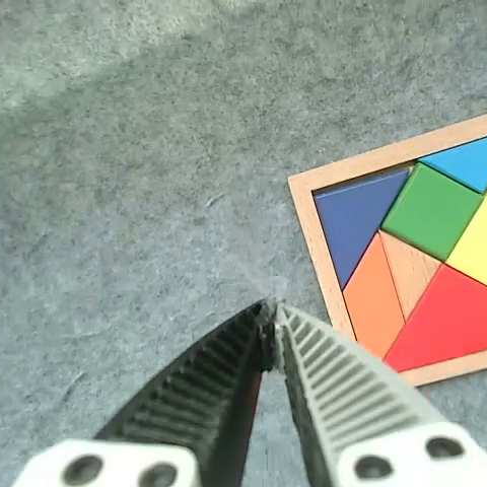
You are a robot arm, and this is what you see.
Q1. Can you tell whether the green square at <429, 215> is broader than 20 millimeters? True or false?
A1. True.

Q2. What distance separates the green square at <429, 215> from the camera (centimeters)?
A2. It's about 21.8 centimeters away.

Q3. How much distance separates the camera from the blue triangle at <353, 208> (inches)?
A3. It's about 8.8 inches away.

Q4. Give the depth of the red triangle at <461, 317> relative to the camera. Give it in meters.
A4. Depth: 0.226 meters.

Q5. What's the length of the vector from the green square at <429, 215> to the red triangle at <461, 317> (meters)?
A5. Around 0.053 meters.

